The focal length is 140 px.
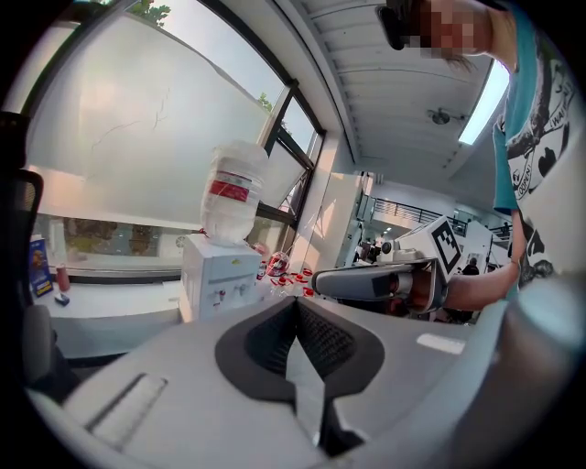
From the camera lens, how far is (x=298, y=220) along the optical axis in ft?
6.251

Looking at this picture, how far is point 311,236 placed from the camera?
181.2 centimetres

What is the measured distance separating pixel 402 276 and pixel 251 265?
1.998ft

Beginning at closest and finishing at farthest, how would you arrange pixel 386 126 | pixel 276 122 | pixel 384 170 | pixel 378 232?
1. pixel 276 122
2. pixel 386 126
3. pixel 384 170
4. pixel 378 232

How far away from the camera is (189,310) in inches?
20.73

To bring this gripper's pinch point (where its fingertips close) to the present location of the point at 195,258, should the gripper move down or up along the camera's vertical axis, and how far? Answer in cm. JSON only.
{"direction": "down", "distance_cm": 5.2}

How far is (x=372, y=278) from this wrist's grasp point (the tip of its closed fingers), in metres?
0.071

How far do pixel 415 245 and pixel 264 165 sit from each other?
61.0 cm

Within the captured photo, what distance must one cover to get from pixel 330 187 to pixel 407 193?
6325 millimetres

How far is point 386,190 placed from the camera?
5.907 meters

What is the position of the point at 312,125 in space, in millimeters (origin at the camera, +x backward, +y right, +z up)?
(-1737, 265, 1568)

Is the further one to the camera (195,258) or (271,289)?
(271,289)

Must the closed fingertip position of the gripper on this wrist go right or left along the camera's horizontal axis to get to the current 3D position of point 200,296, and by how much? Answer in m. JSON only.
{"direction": "left", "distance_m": 0.373}

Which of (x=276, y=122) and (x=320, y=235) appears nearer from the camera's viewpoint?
(x=276, y=122)

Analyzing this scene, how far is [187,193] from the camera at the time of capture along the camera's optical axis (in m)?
0.791

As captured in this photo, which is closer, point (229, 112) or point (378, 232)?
point (229, 112)

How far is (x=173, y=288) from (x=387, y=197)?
7.692 m

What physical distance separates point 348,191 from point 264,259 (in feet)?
4.559

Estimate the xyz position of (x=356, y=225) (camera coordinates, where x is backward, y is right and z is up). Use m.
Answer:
(-2.146, 1.011, 0.106)

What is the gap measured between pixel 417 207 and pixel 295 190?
665.4 centimetres

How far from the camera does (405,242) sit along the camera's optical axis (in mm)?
161

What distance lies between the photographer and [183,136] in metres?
0.634

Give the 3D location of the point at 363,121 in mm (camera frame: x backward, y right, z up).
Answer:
(-1676, 1075, 1726)

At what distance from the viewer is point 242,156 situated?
1.586ft

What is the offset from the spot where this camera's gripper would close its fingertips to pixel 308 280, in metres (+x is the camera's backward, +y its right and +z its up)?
(-1.327, 0.137, -0.469)

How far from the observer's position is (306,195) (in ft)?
6.232

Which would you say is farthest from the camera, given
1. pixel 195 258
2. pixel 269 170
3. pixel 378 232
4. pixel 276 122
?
pixel 378 232
